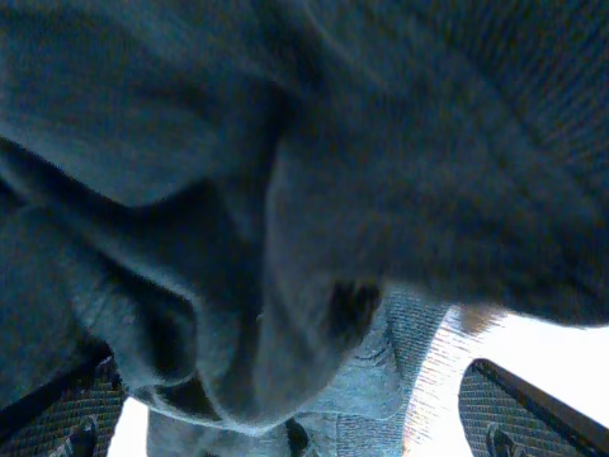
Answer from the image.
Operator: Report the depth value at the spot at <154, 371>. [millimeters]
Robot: 96 mm.
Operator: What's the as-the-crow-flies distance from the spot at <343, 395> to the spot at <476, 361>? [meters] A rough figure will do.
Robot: 0.04 m.
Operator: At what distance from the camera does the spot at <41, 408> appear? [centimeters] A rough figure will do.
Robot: 7 cm.
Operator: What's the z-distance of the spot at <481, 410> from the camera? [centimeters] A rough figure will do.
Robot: 9 cm.
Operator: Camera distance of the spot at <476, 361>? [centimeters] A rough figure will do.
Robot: 9 cm.
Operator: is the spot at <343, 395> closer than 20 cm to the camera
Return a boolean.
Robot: True
